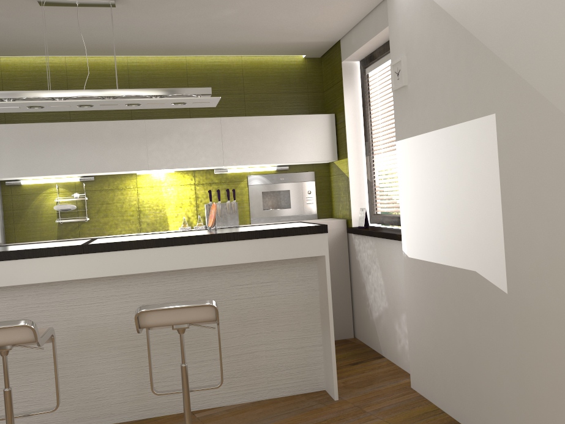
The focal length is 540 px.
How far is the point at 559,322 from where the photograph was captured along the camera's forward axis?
2.19 metres

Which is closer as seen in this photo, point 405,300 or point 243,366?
point 243,366

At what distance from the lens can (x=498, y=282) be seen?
8.45ft

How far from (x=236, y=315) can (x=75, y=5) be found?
223 cm

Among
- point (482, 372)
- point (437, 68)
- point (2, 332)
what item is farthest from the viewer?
point (437, 68)

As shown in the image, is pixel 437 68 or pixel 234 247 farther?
pixel 234 247

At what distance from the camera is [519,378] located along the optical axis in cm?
247

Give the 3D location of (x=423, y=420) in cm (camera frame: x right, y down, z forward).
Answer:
(81, 119, 310)

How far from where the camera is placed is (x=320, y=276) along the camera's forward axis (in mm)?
3607

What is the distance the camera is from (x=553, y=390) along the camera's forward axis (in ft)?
7.40

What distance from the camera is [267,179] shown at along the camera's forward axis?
5208 mm

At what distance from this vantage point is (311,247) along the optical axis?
3443 mm

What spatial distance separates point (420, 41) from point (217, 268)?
1863 millimetres

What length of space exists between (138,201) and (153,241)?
1847mm

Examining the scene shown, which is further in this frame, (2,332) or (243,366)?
(243,366)

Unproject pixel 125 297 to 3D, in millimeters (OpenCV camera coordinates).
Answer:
(-973, 530, 3394)

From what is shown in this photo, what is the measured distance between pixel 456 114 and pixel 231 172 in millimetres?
2683

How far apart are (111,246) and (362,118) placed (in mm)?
2607

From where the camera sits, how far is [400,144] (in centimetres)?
350

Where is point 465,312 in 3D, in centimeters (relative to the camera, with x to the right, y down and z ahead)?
(98, 54, 288)

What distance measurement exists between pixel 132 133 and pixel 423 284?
2733 millimetres

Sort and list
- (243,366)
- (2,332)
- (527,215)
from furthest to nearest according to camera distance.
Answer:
1. (243,366)
2. (2,332)
3. (527,215)

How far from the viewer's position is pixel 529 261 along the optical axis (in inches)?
92.4
